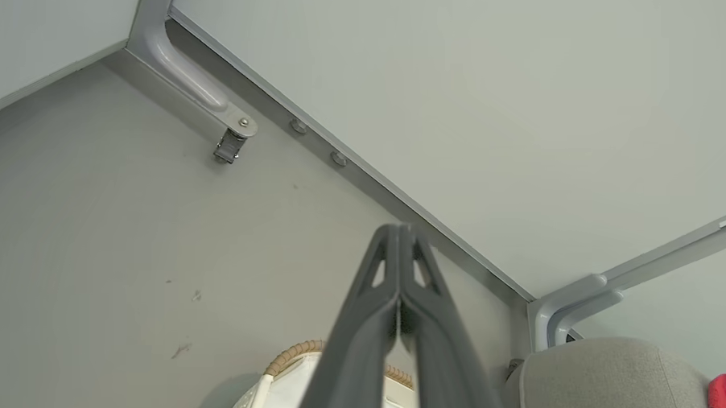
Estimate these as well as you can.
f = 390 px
<question>Quick one: the spot at pixel [185, 130] or the spot at pixel [621, 24], which is farther out from the camera?</question>
<answer>The spot at pixel [185, 130]</answer>
<question>is the spot at pixel [469, 52] behind the spot at pixel [366, 182] depth-wise
Reply YES or NO.</question>
<answer>NO</answer>
<question>How far from the camera would you say the spot at pixel [584, 38] is, in millimeters? No need to be exact. Spell it out.</question>
<answer>Five hundred eighty-five millimetres</answer>
<question>Is the gap between the camera and the spot at pixel [332, 1] smaller than 400 millimetres? Reply YES or NO.</question>
<answer>NO</answer>
<question>What distance is the spot at pixel [720, 30] from the camera at, in millimeters? No need to be exact. Spell it out.</question>
<answer>Five hundred twenty-seven millimetres</answer>
